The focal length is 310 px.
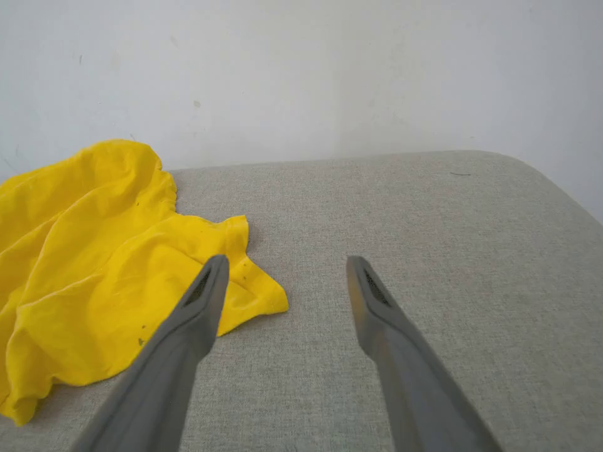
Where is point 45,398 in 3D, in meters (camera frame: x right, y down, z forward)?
(-0.149, 0.101, 0.168)

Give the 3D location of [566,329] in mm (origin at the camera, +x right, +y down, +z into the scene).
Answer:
(168, 66, 199)

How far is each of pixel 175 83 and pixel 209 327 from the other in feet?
1.530

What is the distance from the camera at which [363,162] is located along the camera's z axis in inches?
15.37

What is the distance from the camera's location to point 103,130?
495mm

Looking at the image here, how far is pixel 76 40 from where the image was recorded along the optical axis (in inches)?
15.98

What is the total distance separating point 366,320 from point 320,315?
123 millimetres

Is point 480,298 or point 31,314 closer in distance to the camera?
point 31,314

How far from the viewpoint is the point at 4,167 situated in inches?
21.28

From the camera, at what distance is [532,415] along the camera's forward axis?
161mm

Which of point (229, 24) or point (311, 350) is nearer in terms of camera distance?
point (311, 350)

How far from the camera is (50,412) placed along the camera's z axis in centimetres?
16.3

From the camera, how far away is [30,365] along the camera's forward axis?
160mm

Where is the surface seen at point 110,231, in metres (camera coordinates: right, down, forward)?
(-0.177, 0.006, 0.276)

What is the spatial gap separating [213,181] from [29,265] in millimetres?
190

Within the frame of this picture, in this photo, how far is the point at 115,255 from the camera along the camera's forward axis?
0.234m

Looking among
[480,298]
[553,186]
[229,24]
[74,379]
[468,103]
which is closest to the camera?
[74,379]

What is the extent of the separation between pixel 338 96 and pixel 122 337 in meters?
0.418

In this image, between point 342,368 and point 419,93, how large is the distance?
1.393 ft

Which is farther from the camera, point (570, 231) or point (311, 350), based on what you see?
point (570, 231)

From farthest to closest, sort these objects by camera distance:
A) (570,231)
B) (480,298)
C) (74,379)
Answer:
(570,231) → (480,298) → (74,379)

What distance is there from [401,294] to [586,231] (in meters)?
0.196

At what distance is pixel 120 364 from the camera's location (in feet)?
0.593
